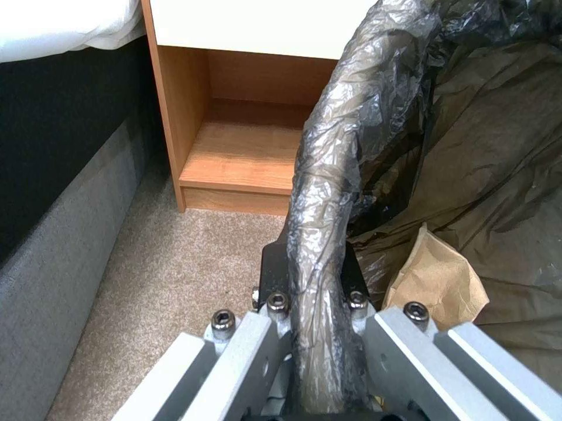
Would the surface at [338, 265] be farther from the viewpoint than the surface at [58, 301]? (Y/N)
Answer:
N
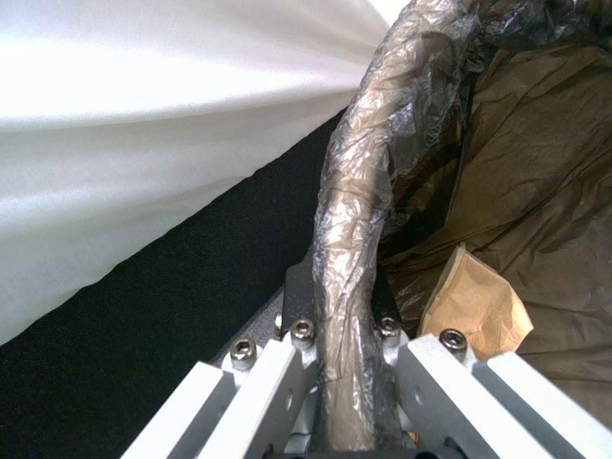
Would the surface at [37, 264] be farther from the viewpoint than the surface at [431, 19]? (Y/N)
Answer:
Y
